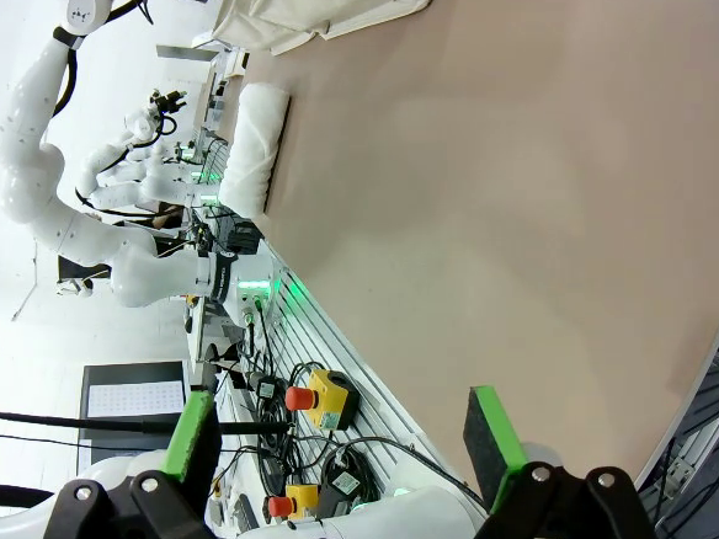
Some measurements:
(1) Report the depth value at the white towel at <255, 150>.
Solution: 67.2 centimeters
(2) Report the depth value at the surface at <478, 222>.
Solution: 28.3 centimeters
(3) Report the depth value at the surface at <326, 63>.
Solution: 56.3 centimeters
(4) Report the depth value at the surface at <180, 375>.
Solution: 134.4 centimeters
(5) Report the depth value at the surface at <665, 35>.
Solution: 16.3 centimeters
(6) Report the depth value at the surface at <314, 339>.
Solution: 85.3 centimeters
